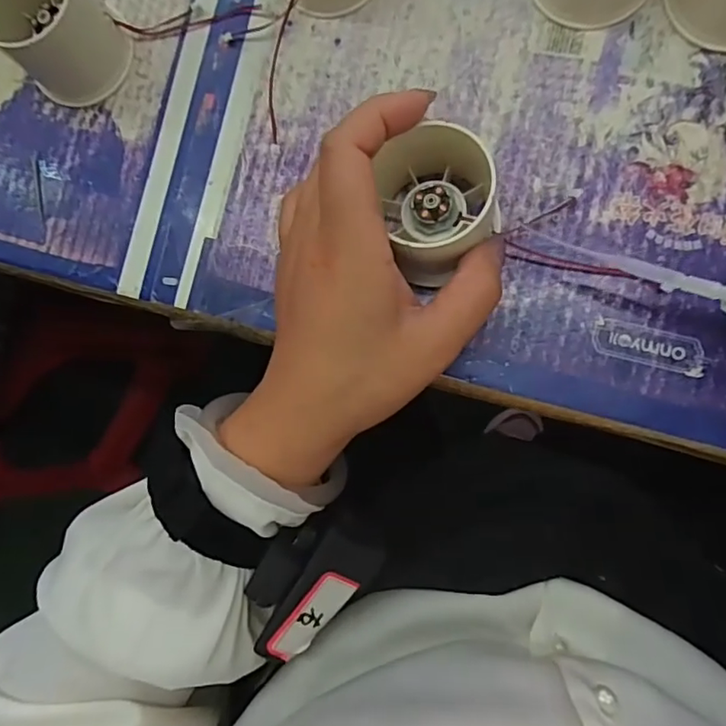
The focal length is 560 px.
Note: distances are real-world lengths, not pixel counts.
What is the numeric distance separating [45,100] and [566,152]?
26.7cm

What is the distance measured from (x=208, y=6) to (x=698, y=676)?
0.402m

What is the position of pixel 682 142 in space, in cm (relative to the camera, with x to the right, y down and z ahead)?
(14.2, -9.8, 25.1)

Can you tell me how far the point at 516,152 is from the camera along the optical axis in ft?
0.858

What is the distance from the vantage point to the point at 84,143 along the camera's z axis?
0.284 meters

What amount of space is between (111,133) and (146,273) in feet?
0.251

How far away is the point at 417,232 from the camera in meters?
0.243

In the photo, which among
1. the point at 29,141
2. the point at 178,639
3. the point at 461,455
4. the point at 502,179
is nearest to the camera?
the point at 178,639

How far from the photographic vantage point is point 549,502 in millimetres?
349

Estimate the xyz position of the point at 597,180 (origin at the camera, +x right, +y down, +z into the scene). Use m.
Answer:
(0.106, -0.083, 0.255)

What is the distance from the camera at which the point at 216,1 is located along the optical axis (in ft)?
0.910

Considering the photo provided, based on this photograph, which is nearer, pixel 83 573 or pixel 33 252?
pixel 83 573

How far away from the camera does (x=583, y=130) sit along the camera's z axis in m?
0.257

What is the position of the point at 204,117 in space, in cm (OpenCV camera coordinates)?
(-8.0, -12.4, 27.7)

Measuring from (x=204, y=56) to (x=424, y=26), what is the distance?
11.1 cm

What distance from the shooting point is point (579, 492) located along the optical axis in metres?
0.345

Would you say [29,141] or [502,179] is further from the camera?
[29,141]

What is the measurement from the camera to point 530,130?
0.261 metres

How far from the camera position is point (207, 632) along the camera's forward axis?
0.240 m

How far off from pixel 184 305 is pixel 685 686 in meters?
0.297

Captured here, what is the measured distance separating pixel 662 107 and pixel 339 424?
0.202 meters

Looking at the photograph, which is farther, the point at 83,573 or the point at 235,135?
the point at 235,135

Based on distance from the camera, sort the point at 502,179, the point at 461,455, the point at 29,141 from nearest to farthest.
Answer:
1. the point at 502,179
2. the point at 29,141
3. the point at 461,455
